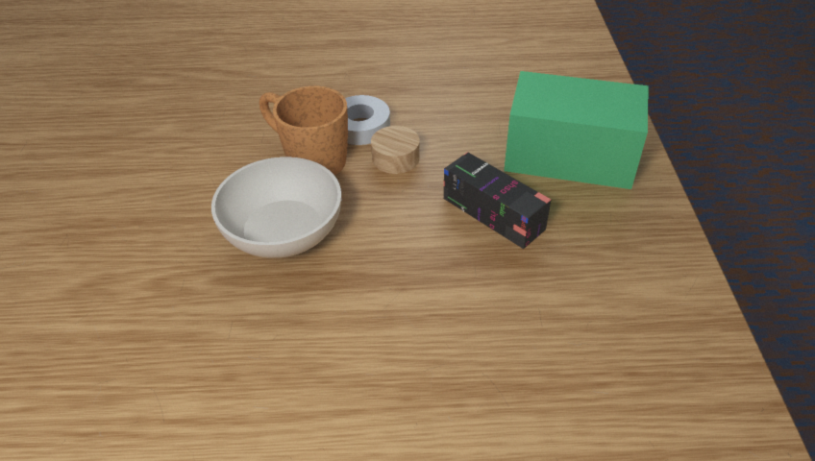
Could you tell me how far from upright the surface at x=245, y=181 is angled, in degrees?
17

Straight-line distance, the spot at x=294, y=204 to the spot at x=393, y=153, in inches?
4.5

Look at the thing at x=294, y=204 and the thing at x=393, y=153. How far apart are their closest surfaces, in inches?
2.8

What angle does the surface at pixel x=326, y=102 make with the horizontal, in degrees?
87

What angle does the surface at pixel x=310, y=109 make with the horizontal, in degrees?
86

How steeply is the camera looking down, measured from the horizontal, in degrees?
45

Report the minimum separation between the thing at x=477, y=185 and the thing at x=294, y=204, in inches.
4.0

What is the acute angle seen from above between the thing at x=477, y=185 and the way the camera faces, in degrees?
45

